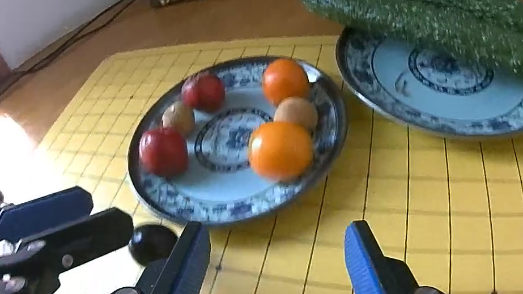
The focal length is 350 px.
For the orange at [279, 151], the width is 1.4 inches.
The depth of the orange at [279, 151] is 7.1 inches.
The wrinkled red fruit at [163, 146] is at a depth of 7.9 inches.
